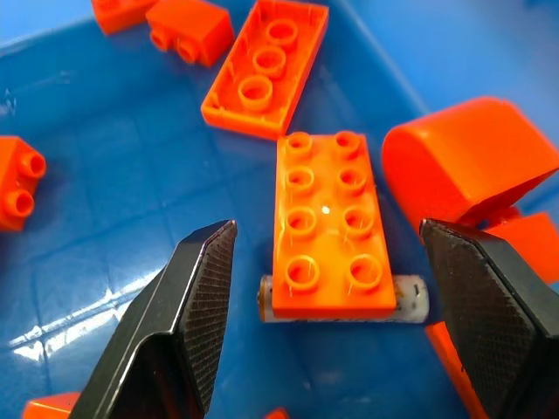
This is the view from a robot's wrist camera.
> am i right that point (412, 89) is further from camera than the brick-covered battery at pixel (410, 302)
yes
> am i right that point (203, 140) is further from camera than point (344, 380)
yes
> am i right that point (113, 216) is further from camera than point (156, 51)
no
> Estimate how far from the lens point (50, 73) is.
0.157 m
